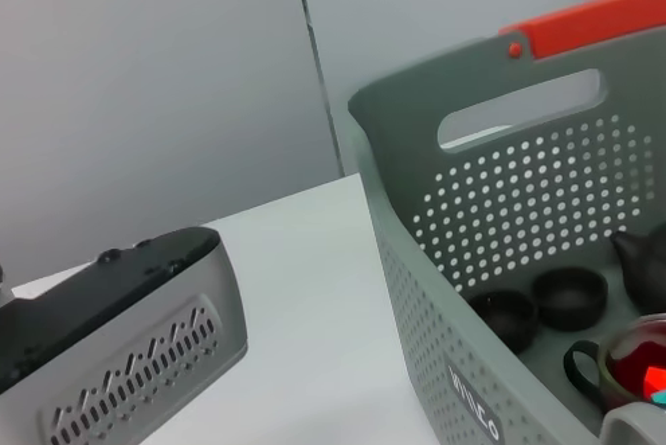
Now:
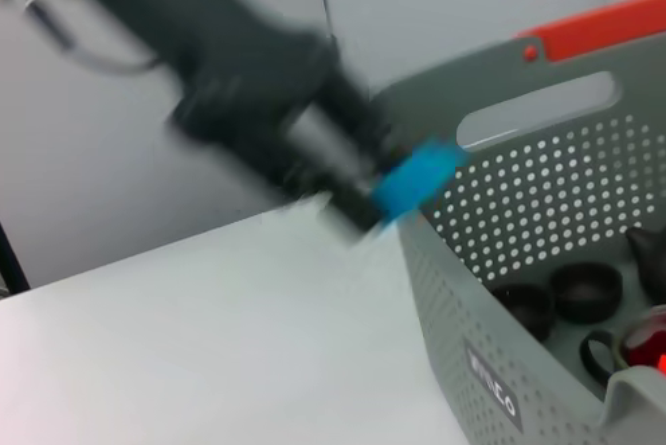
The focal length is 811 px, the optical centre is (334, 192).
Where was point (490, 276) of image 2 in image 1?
[471, 282]
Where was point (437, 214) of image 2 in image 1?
[416, 219]
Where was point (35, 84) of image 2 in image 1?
out of view
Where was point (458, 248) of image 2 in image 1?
[438, 253]
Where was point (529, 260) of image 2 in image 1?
[511, 265]
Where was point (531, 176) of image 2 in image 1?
[513, 179]
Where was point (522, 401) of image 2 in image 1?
[507, 425]
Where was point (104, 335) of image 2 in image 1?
hidden
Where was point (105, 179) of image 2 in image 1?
[73, 176]
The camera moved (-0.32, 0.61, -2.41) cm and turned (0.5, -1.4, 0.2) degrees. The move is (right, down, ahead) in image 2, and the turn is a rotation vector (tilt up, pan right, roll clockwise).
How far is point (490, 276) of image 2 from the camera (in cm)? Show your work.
Same point in image 1: (471, 282)
Lens distortion: small
Corrected for the turn = (471, 282) rotated by (-0.5, 1.4, -0.2) degrees = (492, 289)
Parallax in y = 289 - 276 = 13 px
Pixels from centre = 289 - 192 = 97 px
Depth = (focal length × move down - pixels from centre × move ahead) / parallax = (811 × 0.61 - 97 × (-2.41)) / 13 = (494.71 - (-233.77)) / 13 = 728.48 / 13 = 56.0 cm
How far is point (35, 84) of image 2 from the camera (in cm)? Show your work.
Same point in image 1: out of view, so can't triangulate
Estimated depth ≈ 79.0 cm
